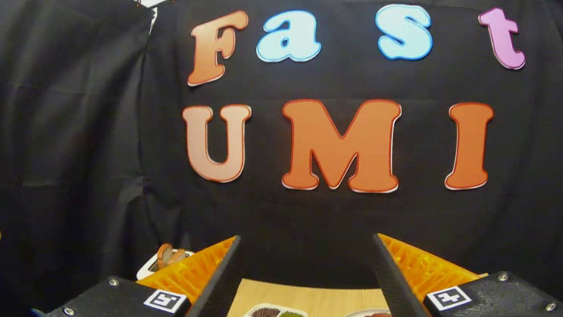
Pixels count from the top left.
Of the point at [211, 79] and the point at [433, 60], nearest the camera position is the point at [433, 60].
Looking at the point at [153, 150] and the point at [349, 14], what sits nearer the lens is the point at [349, 14].
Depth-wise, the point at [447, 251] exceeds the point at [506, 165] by 10.2 cm.
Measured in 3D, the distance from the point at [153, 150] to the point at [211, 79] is 44.4 cm.
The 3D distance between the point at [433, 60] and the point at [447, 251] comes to 72.9 cm.
